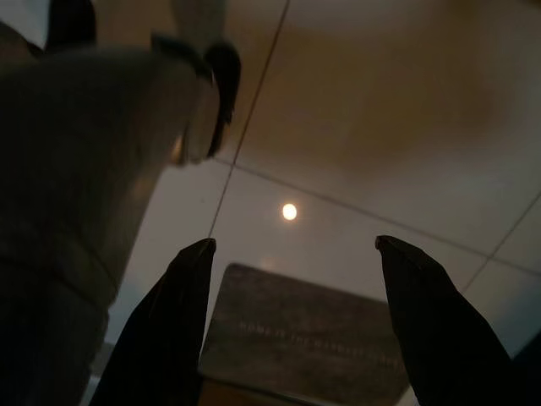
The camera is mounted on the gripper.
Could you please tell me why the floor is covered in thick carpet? It isn't carpeted; it's shiny tile.
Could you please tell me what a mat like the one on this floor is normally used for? Wiping feet or standing on
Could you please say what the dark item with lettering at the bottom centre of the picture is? A dark floor mat
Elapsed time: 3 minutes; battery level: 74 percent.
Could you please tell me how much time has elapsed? The elapsed time is 3 minutes.
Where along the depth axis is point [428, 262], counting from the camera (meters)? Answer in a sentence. Point [428, 262] has a depth from the camera of 0.088 m.
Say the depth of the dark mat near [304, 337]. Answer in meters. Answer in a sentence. From the lens, the dark mat near [304, 337] is about 0.803 m away.
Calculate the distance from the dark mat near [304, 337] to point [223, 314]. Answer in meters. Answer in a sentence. A straight line from the dark mat near [304, 337] to point [223, 314] would be 0.199 m long.
